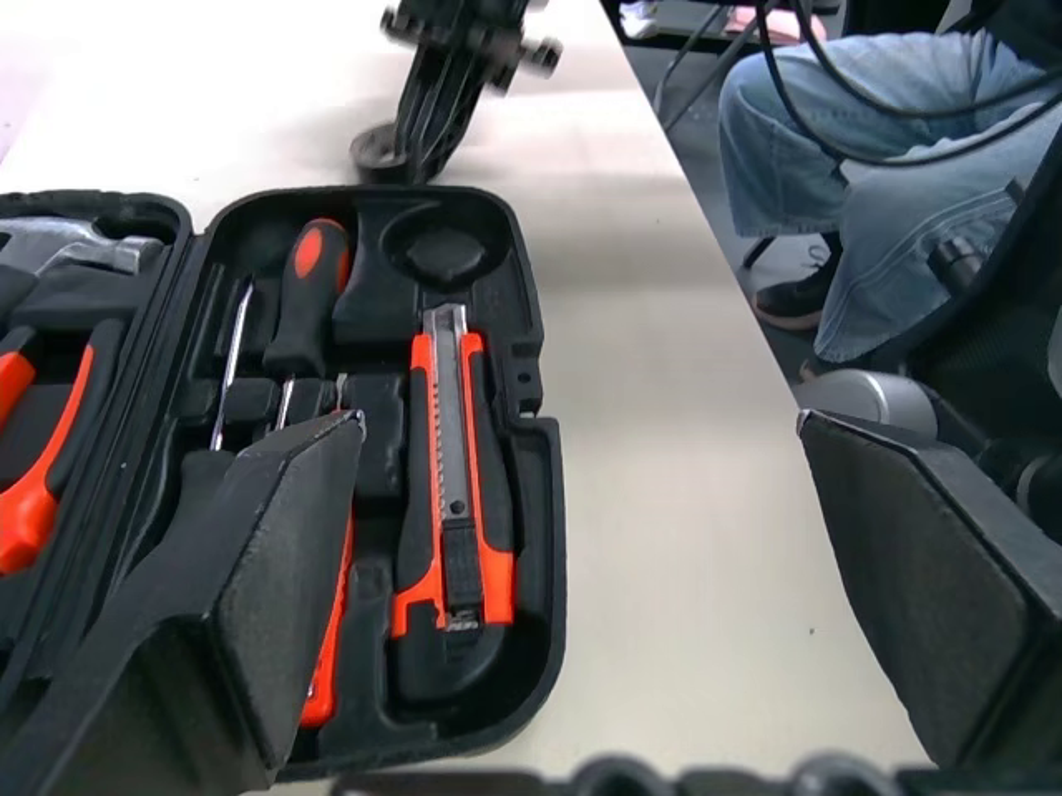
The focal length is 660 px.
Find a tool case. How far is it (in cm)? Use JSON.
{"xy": [193, 697], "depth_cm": 6.0}
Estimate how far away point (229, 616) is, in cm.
6.0
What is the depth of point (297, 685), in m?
0.074
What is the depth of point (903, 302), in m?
0.818
